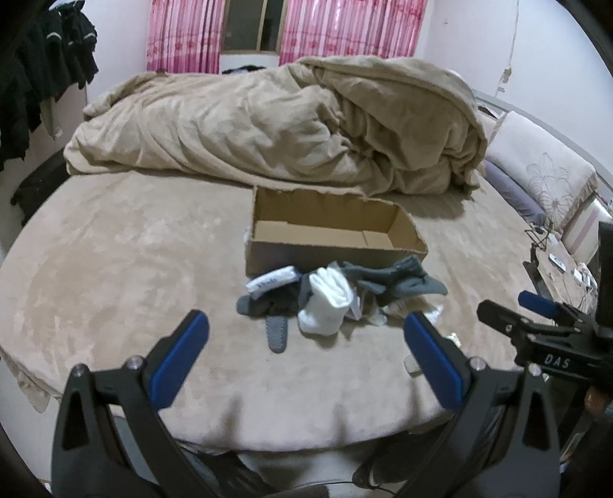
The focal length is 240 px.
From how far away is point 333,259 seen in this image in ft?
0.978

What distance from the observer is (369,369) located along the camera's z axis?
0.247 metres

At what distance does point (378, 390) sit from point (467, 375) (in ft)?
0.689

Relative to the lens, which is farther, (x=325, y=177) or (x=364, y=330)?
(x=325, y=177)

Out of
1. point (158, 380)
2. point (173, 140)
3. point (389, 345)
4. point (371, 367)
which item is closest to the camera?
point (158, 380)

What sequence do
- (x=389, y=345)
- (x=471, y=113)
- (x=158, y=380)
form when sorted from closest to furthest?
(x=158, y=380), (x=389, y=345), (x=471, y=113)

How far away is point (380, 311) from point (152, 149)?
1.833 feet

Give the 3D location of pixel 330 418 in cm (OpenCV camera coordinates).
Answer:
(2.8, 18.4, 20.4)

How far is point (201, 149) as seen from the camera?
436 mm

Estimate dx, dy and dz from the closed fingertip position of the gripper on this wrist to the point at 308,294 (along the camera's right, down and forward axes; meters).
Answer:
(0.004, 0.016, 0.121)

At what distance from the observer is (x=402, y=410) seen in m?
0.217

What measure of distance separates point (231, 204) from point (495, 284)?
0.573 meters

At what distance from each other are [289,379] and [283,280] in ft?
0.362

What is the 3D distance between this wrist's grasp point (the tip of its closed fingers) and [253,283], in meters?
0.111

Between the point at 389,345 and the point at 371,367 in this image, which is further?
the point at 389,345

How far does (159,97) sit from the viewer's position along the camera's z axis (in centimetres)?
44.5

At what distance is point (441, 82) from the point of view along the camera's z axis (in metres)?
0.293

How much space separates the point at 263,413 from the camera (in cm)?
19.6

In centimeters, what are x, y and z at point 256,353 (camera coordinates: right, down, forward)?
(-5.3, 11.7, 23.9)

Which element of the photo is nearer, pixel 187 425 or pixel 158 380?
pixel 158 380

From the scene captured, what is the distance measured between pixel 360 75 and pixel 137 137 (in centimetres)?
52.0

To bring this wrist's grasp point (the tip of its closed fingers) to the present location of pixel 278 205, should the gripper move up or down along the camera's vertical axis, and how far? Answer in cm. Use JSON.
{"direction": "up", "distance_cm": 10.4}

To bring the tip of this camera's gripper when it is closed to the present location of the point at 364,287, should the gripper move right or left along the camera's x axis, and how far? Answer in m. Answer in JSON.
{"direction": "right", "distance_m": 0.066}

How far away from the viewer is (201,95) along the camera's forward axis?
1.584ft

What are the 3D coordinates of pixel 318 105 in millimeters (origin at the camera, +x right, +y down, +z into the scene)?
(27, -285, 408)

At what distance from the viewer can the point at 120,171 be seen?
45.8 cm

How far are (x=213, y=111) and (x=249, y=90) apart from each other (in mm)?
142
